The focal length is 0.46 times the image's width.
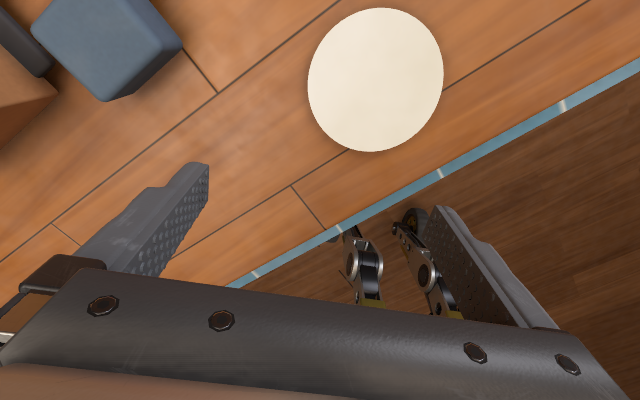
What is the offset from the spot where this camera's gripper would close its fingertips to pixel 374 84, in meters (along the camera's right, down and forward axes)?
(0.059, -0.129, 0.185)

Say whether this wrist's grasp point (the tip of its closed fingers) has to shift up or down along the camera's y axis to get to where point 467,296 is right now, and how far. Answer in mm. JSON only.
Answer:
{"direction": "down", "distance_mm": 35}

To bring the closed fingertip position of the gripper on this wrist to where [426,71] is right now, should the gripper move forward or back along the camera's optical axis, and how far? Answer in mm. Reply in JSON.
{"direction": "forward", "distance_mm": 179}

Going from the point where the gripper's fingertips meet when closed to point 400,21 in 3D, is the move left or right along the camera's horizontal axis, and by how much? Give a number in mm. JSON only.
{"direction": "right", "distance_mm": 80}

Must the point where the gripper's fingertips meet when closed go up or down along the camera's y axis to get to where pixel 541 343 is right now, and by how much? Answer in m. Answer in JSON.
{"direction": "down", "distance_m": 0.031}

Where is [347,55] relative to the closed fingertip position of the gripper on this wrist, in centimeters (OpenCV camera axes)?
(2.8, -15.4, 17.1)

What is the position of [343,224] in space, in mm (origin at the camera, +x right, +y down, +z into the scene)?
(39, 41, 506)

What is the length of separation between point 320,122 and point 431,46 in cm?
14.1

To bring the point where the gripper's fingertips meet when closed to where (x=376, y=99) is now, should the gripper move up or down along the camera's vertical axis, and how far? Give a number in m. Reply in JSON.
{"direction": "up", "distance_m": 0.115}

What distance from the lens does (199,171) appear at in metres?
0.134

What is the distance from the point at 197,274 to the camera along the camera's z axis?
47.7 centimetres

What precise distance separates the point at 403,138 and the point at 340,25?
0.467 ft

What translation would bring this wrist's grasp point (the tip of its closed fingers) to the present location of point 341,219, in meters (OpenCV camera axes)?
(0.029, 0.026, 0.279)

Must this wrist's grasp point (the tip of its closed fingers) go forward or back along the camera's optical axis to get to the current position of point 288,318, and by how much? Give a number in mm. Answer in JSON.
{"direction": "back", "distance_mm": 93}

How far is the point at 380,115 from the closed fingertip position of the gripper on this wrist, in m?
0.235

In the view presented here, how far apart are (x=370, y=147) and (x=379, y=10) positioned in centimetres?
14.2

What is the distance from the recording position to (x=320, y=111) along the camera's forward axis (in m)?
0.351

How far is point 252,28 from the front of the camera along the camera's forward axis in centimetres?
31.8

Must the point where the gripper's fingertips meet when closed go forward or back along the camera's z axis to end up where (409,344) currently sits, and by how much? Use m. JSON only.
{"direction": "back", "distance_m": 0.093}

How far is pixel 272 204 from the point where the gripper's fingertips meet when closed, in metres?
0.274
